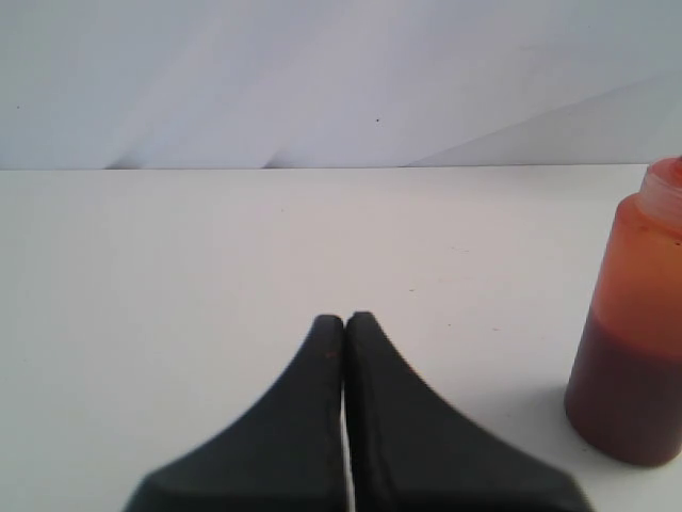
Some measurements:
(1) How far away from the viewer does pixel (599, 70) sit?
Solution: 23.1 inches
(2) Would you say pixel (27, 341) sits under 8 inches away from the camera?
Solution: no
(3) Which one is closer to the lens, pixel (551, 410) or pixel (577, 28), in this image?
Solution: pixel (551, 410)
(4) Tell me the distance from the viewpoint to pixel (156, 249).
Solution: 20.3 inches
(5) please estimate depth for pixel (26, 416)
Solution: 13.6 inches
(6) Less than 10 inches between the lens and pixel (574, 203)?
Solution: no
